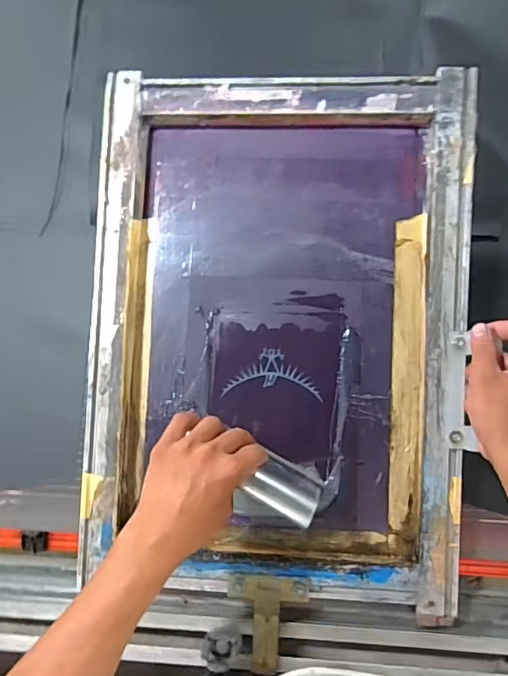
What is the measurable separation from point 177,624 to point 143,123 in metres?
0.545

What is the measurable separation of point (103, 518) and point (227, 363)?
21.5cm

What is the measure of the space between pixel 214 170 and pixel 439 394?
0.350 metres

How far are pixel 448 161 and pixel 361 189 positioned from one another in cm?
9.3

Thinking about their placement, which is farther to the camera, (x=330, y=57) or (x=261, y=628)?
(x=330, y=57)

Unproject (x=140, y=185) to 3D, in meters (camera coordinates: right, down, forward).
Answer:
(-0.127, -0.170, 0.606)

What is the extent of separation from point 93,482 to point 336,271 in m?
0.351

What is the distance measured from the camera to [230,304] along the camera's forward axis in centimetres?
58.7

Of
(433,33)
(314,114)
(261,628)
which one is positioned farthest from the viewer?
(433,33)

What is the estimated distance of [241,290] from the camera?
58.7cm

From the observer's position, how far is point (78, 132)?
0.690 m

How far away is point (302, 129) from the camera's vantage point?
593 mm

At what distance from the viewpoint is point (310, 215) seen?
0.586 meters

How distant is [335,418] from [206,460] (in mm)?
188

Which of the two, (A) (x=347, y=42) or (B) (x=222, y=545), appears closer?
(B) (x=222, y=545)

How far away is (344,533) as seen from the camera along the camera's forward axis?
1.787 feet

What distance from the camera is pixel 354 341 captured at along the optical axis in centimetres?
56.3

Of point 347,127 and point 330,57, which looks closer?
point 347,127

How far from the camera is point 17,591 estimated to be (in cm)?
56.3

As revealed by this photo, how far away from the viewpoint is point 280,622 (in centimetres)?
51.5

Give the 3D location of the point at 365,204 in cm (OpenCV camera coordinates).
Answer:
(12.4, -14.6, 58.1)

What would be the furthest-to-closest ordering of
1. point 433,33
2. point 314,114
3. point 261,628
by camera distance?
1. point 433,33
2. point 314,114
3. point 261,628

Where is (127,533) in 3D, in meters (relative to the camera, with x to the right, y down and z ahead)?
(-0.099, 0.154, 0.397)
